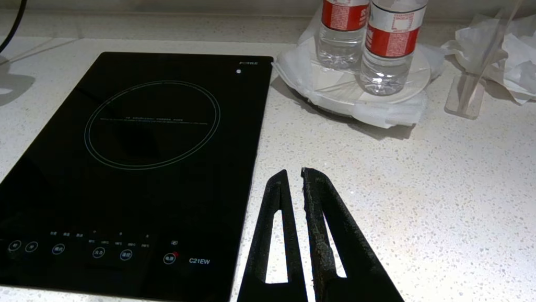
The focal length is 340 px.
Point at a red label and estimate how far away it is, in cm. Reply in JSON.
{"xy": [387, 44], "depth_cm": 38.9}
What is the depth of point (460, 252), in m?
0.337
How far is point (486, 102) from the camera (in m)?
0.477
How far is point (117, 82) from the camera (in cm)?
52.2
